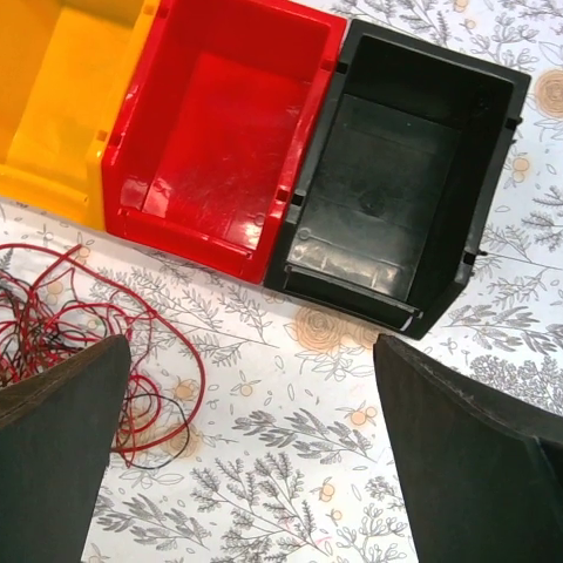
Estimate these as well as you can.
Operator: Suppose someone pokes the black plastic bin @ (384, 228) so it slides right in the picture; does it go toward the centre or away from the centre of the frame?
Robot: away from the centre
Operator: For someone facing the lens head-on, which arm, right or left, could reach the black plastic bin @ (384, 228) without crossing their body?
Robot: left
